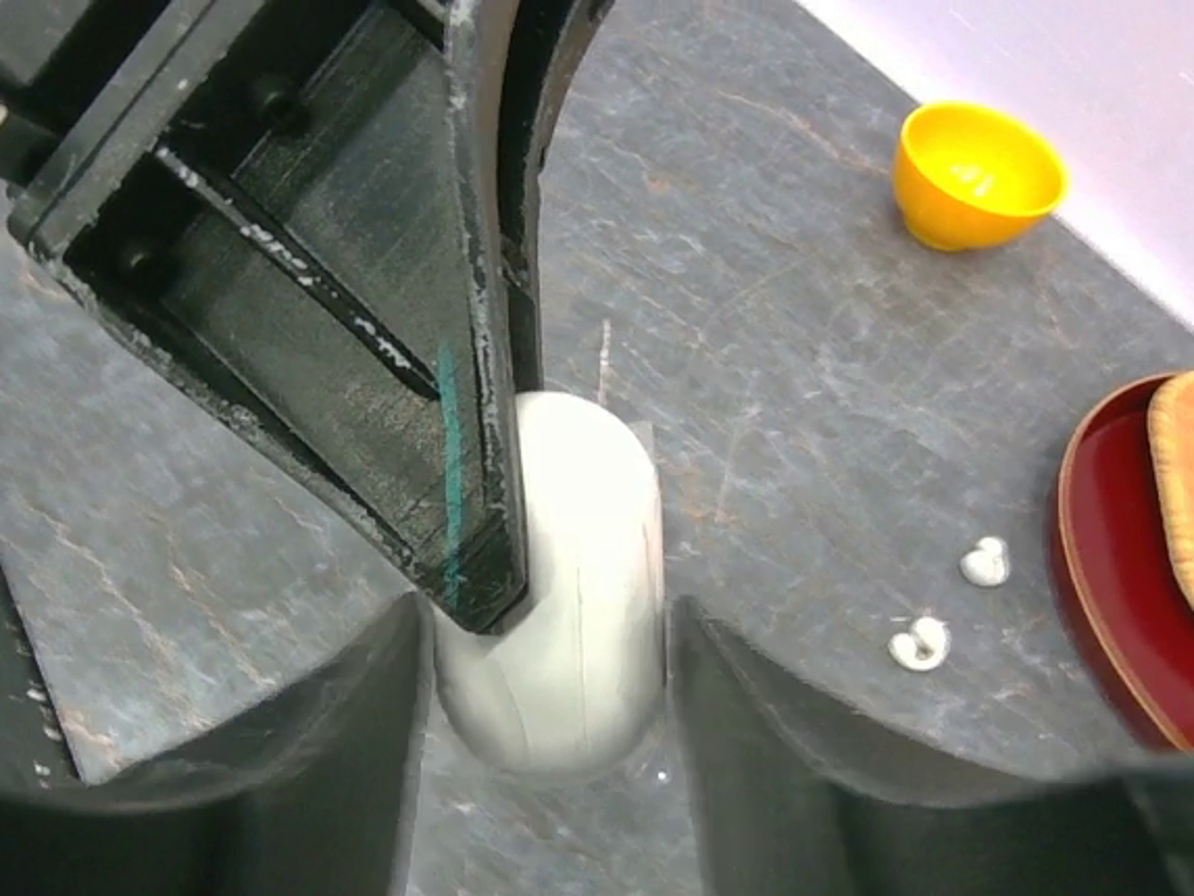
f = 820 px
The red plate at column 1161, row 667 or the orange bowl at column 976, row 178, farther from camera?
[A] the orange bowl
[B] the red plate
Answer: A
